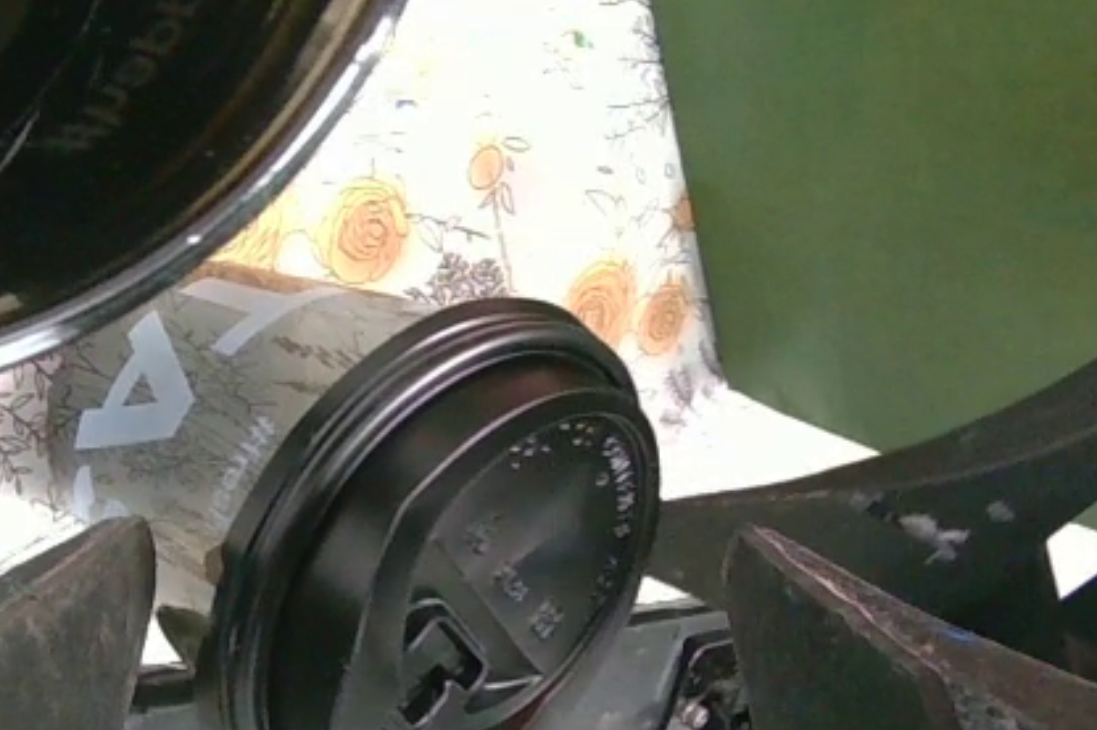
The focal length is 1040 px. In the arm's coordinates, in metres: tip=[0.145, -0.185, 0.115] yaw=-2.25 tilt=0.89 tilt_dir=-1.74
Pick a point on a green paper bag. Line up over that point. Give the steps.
Green paper bag: pixel (987, 27)
Going straight down, the gripper lands at: (439, 550)
Offset right in the picture ≈ 0.180 m
Offset up in the picture ≈ 0.057 m
Picture right, in the arm's axes = (cos(yaw), sin(yaw)) = (cos(-2.25), sin(-2.25)) = (-0.628, -0.778)
Picture up, in the arm's axes = (-sin(yaw), cos(yaw)) = (0.778, -0.628)
Move = offset right * picture right + offset up * picture up = 0.180 * (-0.628, -0.778) + 0.057 * (0.778, -0.628) = (-0.069, -0.176) m
Goal = tip + move = (0.145, -0.185) + (-0.069, -0.176) = (0.076, -0.361) m
Length of the move = sqrt((-0.069)^2 + (-0.176)^2) = 0.189 m
Already lined up (within 0.02 m)? 0.189 >= 0.02, so no
